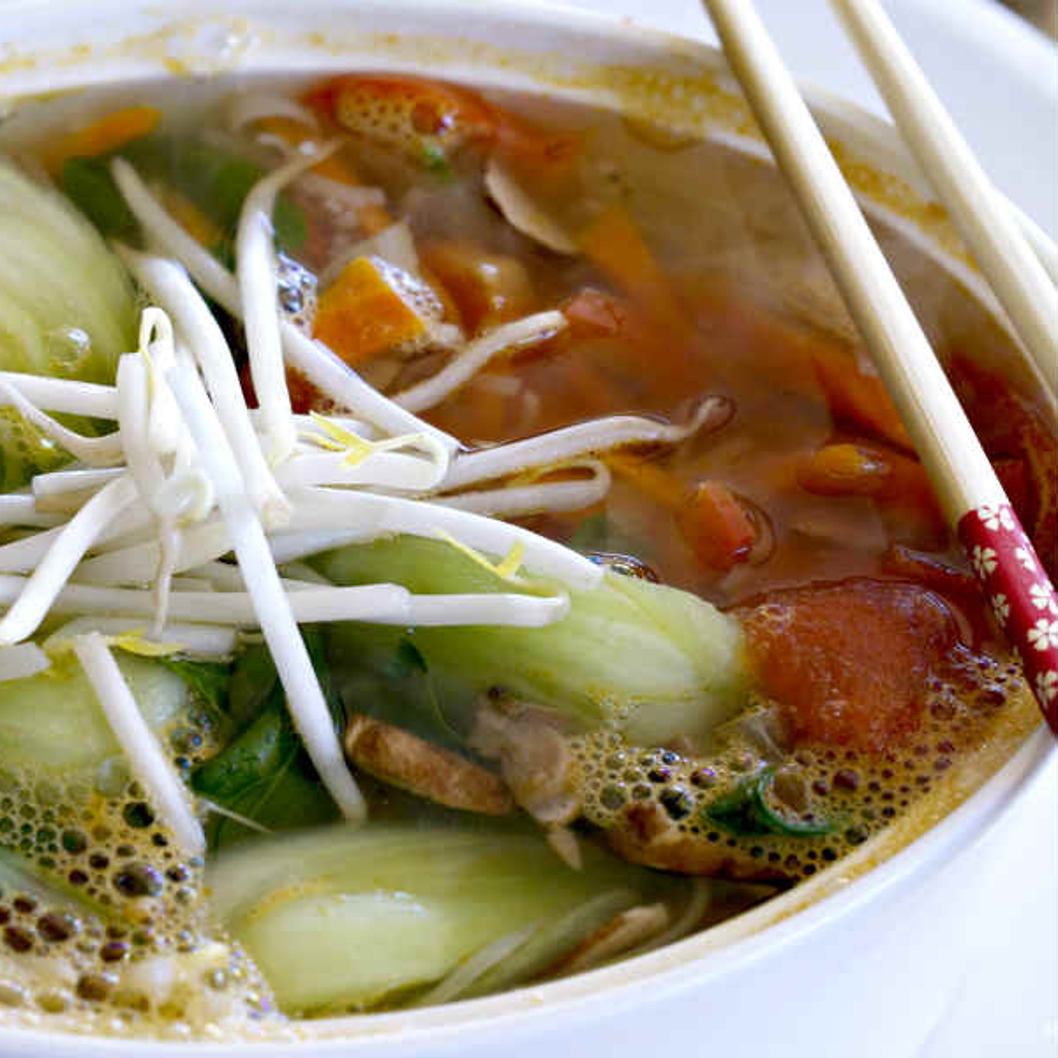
1. For the tomato chunk seen at 849,658, is its width over 1 cm? (Y/N)
Y
